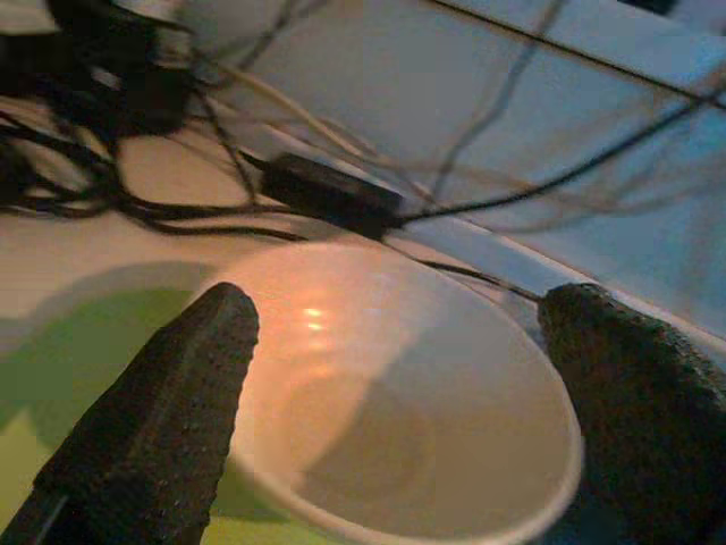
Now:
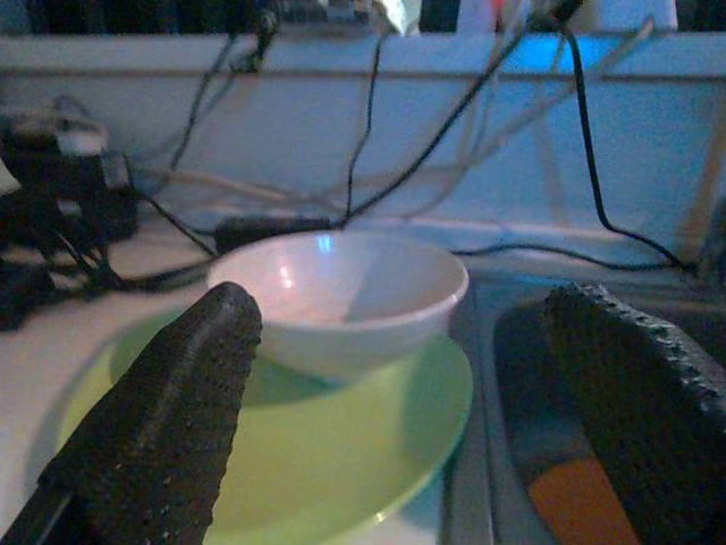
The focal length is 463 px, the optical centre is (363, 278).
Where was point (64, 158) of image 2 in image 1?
[114, 13]
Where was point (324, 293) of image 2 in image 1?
[357, 337]
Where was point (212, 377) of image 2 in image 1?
on the gripper
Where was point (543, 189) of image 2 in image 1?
[688, 269]
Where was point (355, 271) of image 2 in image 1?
[408, 322]
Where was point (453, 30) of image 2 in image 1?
[667, 8]
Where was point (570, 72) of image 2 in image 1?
out of view
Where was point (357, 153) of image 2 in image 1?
[468, 134]
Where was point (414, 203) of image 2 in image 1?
[512, 220]
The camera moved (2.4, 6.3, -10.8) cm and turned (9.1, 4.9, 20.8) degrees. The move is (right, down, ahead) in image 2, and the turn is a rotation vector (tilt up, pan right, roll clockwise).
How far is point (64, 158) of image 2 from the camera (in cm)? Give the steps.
Same point in image 1: (114, 13)
Lens distortion: small
Corrected for the turn = (114, 13) rotated by (-9.1, -4.9, -20.8) degrees = (12, 199)
Parallax in x = 12 - 64 = -52 px
Pixels from centre = 12 - 363 = -351 px
Depth = (focal length * move right - pixels from centre * move ahead) / parallax = (463 * 2.4 - (-351) * (-10.8)) / (-52) = (1111.2 - 3790.8) / (-52) = -2679.6 / (-52) = 51.5 cm
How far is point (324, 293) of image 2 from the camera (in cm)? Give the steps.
Same point in image 1: (357, 337)
Lens distortion: small
Corrected for the turn = (357, 337) rotated by (-9.1, -4.9, -20.8) degrees = (353, 418)
Parallax in y = 418 - 293 = 125 px
Pixels from centre = 418 - 278 = 140 px
Depth = (focal length * move down - pixels from centre * move ahead) / parallax = (463 * 6.3 - 140 * (-10.8)) / 125 = (2916.9 - (-1512)) / 125 = 4428.9 / 125 = 35.4 cm
